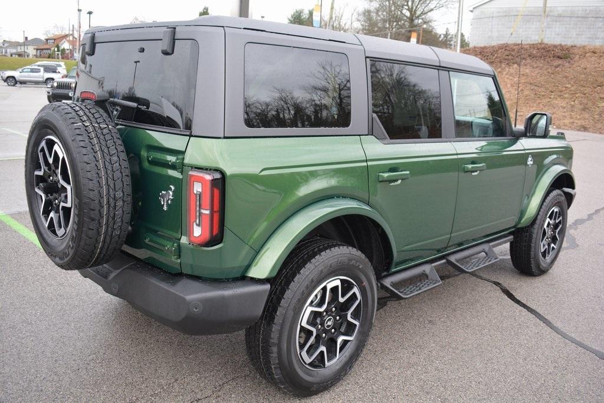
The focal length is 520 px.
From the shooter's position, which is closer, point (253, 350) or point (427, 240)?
point (253, 350)

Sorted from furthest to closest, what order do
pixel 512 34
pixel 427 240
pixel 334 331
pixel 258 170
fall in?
pixel 512 34 > pixel 427 240 > pixel 334 331 > pixel 258 170

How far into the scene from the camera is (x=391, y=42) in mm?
3422

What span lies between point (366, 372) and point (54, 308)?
2.26m

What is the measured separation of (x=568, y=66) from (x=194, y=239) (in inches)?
1239

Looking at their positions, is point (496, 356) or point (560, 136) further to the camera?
point (560, 136)

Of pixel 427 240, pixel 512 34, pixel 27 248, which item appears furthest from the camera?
pixel 512 34

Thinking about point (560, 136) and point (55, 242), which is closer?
point (55, 242)

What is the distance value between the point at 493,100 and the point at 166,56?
2.79m

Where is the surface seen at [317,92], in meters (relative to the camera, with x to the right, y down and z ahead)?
(0.08, -0.60, 2.85)

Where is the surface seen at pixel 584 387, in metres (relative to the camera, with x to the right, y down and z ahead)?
(1.67, 1.10, 3.08)

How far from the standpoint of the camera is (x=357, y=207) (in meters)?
2.89

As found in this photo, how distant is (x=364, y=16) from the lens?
46344mm

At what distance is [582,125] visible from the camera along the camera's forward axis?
22.8 meters

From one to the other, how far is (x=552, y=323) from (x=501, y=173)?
47.3 inches

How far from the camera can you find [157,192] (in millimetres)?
2559

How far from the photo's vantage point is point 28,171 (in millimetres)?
2842

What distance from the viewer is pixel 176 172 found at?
245 cm

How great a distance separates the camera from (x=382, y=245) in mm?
3342

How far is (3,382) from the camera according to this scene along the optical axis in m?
2.82

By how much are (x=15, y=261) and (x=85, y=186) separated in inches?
110

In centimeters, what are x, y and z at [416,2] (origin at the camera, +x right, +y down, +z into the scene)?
(978, -1703, 4450)

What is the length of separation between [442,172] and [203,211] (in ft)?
5.96
